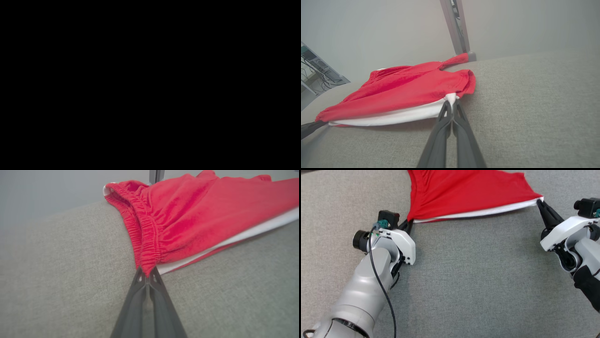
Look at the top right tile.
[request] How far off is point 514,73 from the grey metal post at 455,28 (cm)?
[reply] approx 34.9 cm
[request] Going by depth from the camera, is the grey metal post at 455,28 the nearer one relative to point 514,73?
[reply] no
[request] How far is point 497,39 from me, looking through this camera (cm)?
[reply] That's 47.3 cm.
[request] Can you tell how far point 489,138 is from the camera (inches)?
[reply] Roughly 6.0 in from the viewpoint.
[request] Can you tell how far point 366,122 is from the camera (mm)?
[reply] Somewhere near 200 mm.
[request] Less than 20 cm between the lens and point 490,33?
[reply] no
